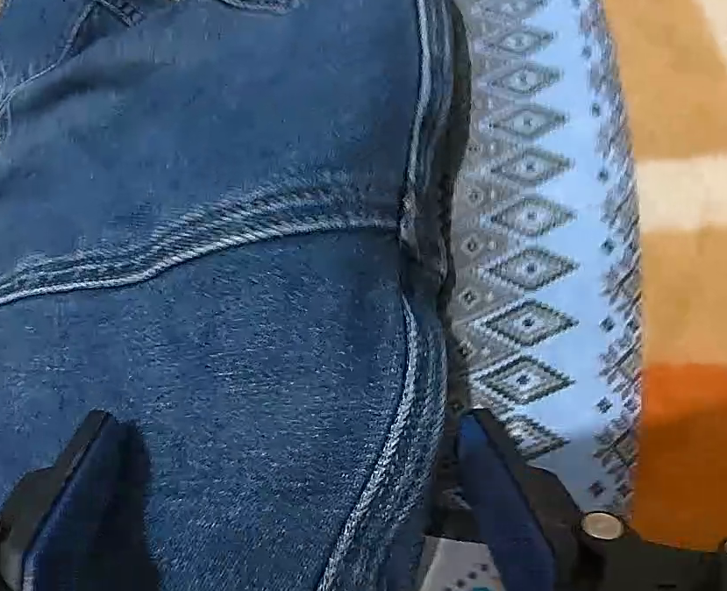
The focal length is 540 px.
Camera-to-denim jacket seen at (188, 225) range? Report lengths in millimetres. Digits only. 133
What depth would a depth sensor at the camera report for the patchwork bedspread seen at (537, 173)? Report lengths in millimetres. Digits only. 140
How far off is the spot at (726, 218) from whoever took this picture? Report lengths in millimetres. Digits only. 120
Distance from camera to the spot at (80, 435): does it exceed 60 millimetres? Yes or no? Yes
